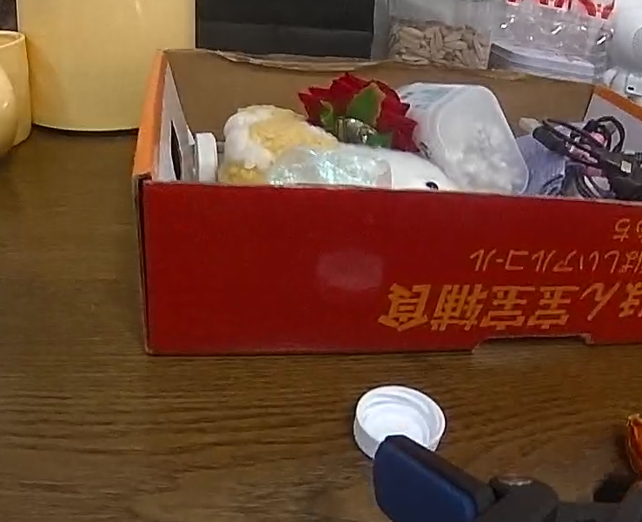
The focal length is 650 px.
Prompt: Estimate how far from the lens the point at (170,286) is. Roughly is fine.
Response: Around 22 cm.

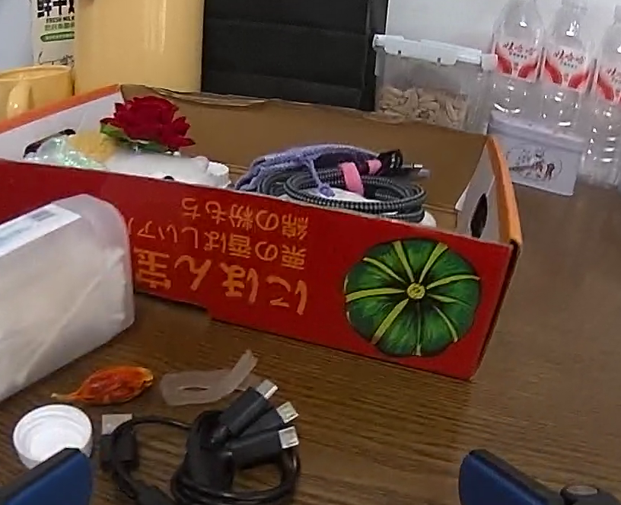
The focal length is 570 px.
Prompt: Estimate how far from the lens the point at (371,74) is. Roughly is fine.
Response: Around 62 cm.

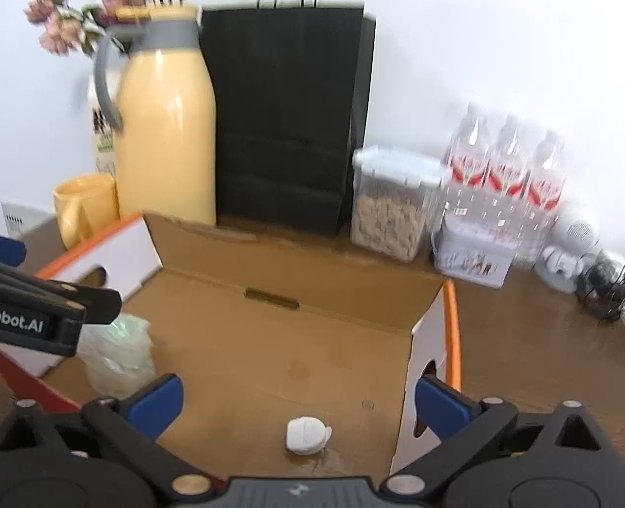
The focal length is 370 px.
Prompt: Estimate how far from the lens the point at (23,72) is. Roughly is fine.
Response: Around 72 cm.

